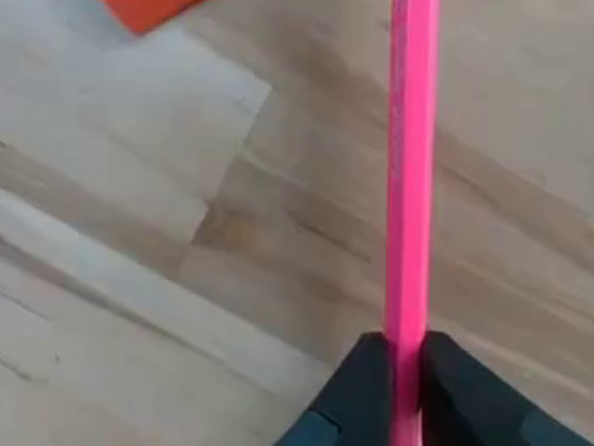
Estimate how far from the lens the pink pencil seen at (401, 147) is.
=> Approx. 0.107 m.
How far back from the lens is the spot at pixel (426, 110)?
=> Approx. 0.106 m.
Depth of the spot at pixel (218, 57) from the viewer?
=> Approx. 0.116 m.
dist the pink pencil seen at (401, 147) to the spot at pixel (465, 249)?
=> Approx. 0.026 m.
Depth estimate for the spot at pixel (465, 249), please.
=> Approx. 0.118 m.
